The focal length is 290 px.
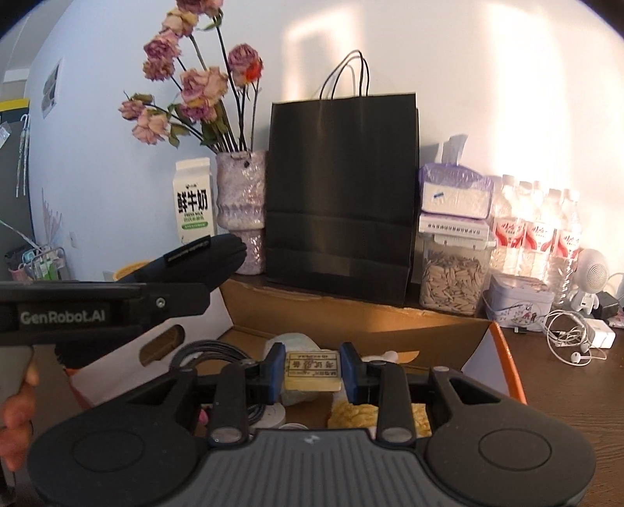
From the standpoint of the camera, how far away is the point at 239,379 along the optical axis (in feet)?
0.276

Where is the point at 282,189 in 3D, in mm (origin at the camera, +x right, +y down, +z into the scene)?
(-52, -158, 481)

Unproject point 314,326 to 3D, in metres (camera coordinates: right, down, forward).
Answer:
(0.002, 0.050, 0.323)

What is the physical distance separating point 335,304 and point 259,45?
0.610 meters

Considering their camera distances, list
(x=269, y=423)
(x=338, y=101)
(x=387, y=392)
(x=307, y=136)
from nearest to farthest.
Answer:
(x=387, y=392) → (x=269, y=423) → (x=338, y=101) → (x=307, y=136)

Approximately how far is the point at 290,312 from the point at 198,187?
1.054 ft

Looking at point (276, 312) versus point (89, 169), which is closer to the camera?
point (276, 312)

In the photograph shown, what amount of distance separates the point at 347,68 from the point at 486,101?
10.64 inches

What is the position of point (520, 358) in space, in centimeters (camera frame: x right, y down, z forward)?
(26.8, 9.9, 29.7)

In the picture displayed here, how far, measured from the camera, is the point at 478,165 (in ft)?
1.393

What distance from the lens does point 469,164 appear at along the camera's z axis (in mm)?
431

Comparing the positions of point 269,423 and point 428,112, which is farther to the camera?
point 428,112

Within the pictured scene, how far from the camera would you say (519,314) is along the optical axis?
0.351 metres

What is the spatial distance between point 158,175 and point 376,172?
67.0cm

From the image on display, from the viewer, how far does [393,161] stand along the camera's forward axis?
1.258 ft

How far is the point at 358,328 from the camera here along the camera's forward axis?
305 millimetres

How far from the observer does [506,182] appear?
1.285ft

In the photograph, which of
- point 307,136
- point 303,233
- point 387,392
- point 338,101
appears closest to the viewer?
point 387,392

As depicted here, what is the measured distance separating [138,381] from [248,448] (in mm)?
245

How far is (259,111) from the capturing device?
1.796 feet

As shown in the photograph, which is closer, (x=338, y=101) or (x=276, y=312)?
(x=276, y=312)

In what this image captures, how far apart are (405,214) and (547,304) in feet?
0.886

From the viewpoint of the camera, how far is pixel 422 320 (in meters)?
0.276
